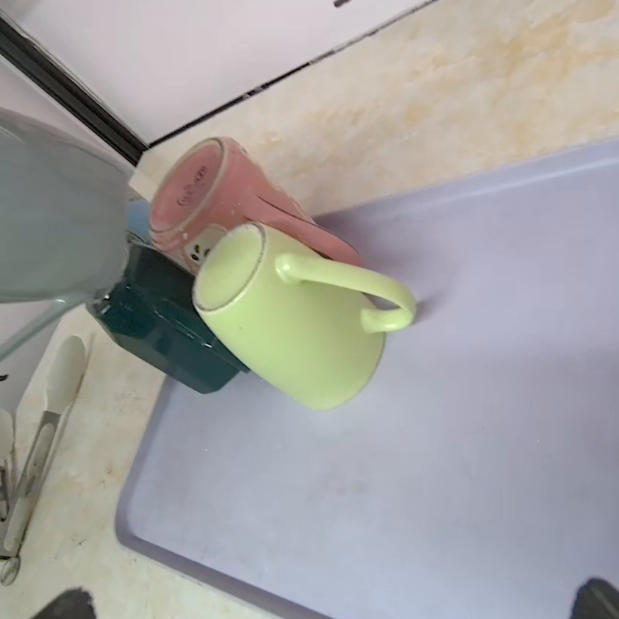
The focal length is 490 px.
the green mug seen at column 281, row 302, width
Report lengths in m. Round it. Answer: 0.07 meters
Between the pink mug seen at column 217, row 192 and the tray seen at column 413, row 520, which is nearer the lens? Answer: the tray
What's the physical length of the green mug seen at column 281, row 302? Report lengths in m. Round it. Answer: 0.12 meters
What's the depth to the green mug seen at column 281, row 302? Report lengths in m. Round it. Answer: 0.27 meters
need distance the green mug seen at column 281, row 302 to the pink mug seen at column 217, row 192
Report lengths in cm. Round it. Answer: 9 centimeters
